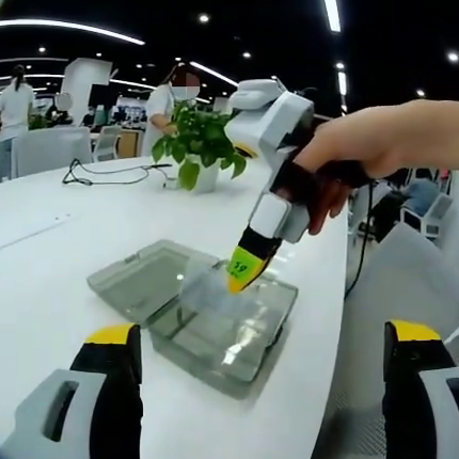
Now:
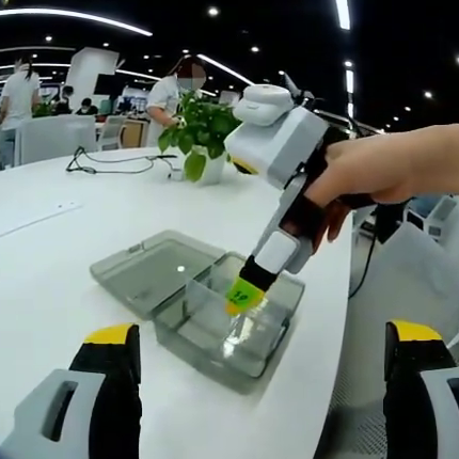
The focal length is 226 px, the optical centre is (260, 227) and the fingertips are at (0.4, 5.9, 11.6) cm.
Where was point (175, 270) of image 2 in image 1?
[173, 279]
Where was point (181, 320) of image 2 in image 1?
[176, 328]
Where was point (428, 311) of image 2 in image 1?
[426, 312]
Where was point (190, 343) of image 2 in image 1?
[185, 350]
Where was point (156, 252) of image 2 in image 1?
[151, 262]
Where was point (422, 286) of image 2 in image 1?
[419, 286]
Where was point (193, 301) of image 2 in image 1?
[188, 309]
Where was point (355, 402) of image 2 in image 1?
[355, 405]
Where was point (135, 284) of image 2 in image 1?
[131, 294]
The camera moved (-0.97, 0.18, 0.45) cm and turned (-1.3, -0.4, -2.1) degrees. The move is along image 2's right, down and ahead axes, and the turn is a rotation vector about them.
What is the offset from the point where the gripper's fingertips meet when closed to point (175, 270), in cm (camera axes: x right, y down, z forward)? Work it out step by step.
In image 1: (173, 279)
Lens distortion: small
Corrected for the turn = (173, 279) rotated by (1.3, 0.4, 2.1) degrees = (173, 270)
Parallax in x = 173 - 175 = -2 px, too small to triangulate
Depth ≈ 27.3 cm
Right of the camera ≈ -10.9 cm
Down from the camera ≈ 5.6 cm
From the fingertips = (right, down, depth) - fingertips = (-10.9, 5.6, 27.3) - (0.4, 5.9, 11.6) = (-11.3, -0.3, 15.7) cm
Between the fingers? no
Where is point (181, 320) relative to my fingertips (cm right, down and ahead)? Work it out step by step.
In image 1: (176, 328)
Lens distortion: too large to triangulate
Depth ≈ 22.9 cm
Right of the camera ≈ -8.9 cm
Down from the camera ≈ 10.6 cm
From the fingertips = (right, down, depth) - fingertips = (-8.9, 10.6, 22.9) - (0.4, 5.9, 11.6) = (-9.3, 4.7, 11.3) cm
Between the fingers? no
